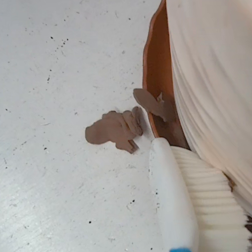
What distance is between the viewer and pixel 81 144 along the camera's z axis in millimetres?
232

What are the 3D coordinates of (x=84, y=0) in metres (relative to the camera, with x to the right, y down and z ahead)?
(-0.029, -0.086, 0.261)

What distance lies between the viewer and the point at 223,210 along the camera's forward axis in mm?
116

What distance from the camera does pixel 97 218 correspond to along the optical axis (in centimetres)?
21.8

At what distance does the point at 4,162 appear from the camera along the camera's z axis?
234 mm

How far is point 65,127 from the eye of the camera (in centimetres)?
23.6

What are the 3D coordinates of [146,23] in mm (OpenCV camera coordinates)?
(17, -69, 251)

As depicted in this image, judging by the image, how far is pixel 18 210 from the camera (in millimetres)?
224

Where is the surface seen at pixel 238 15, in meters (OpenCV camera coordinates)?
(0.020, -0.018, 0.060)

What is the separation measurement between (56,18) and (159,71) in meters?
0.088

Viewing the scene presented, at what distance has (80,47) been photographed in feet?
0.824

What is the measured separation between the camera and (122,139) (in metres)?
0.228

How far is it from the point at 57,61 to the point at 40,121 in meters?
0.043

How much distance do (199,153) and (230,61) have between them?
2.56 inches

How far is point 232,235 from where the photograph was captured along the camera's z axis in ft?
0.361
